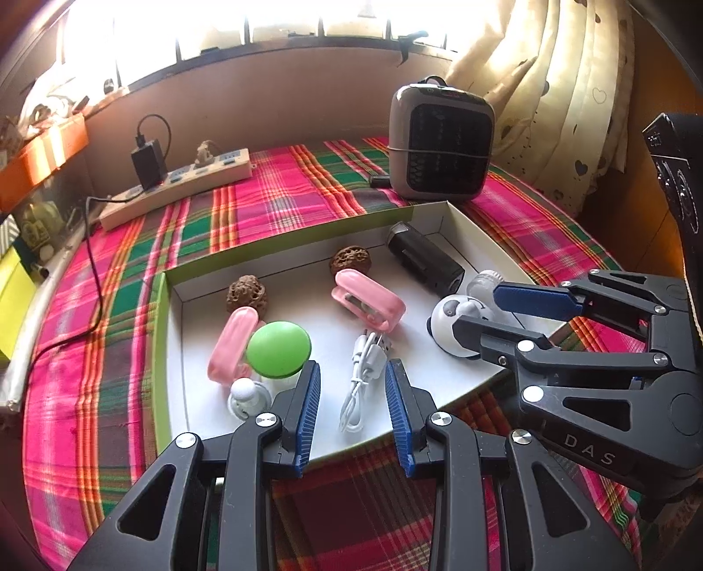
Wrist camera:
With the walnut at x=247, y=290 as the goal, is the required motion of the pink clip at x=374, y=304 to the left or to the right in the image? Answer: Left.
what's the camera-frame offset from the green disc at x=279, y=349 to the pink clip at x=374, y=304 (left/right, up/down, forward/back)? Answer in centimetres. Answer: Right 4.9 cm, then up 2.2 cm, then forward 3.1 cm.
